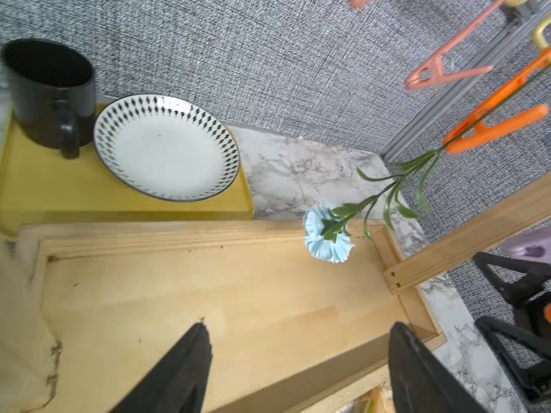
<question>When shrinking the frame from the left edge only, which survives the crop longest, the blue flower at (325, 249) or the black mug?
A) the black mug
B) the blue flower</question>
<answer>B</answer>
<question>In a mirrored copy of the camera image, which side of the blue flower at (325, 249) would the black mug appear on: left or right?
A) right
B) left</question>
<answer>A</answer>
